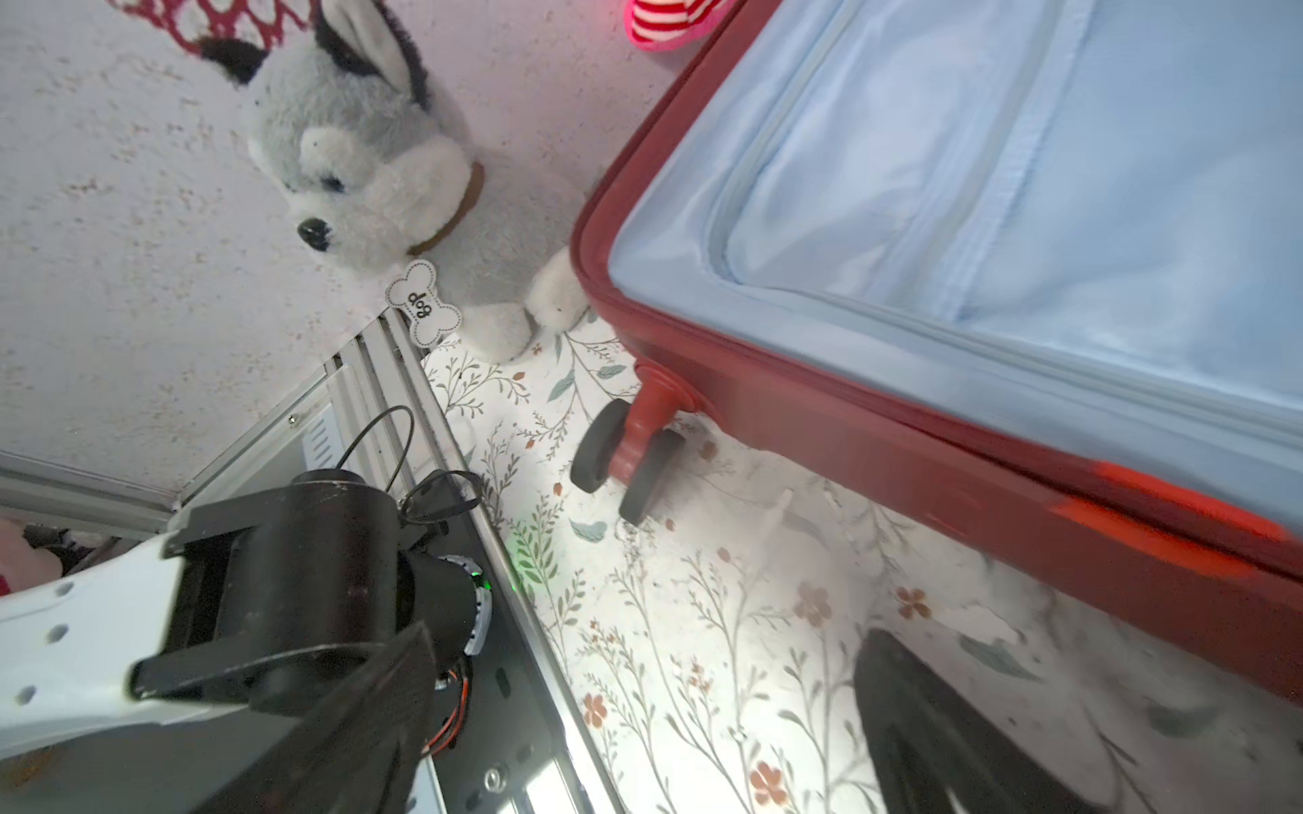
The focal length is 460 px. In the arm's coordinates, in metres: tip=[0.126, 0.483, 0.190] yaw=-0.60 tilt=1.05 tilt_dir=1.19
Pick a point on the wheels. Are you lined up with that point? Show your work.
Wheels: at (626, 459)
Where the gripper would land if it went straight down: (770, 683)
Error right in the picture ≈ -0.057 m
Error up in the picture ≈ 0.101 m
Picture right, in the arm's axes = (cos(yaw), sin(yaw)) = (cos(-0.60), sin(-0.60)) = (0.825, -0.565)
Picture up, in the arm's axes = (-sin(yaw), cos(yaw)) = (0.565, 0.825)
Move = error right × picture right + error up × picture up = -0.057 × (0.825, -0.565) + 0.101 × (0.565, 0.825) = (0.010, 0.116) m
New position = tip + move = (0.126, 0.483) + (0.010, 0.116) = (0.136, 0.599) m
Distance to move = √(0.010² + 0.116²) = 0.116 m
Lined up (within 0.02 m)? 0.116 ≥ 0.02, so no
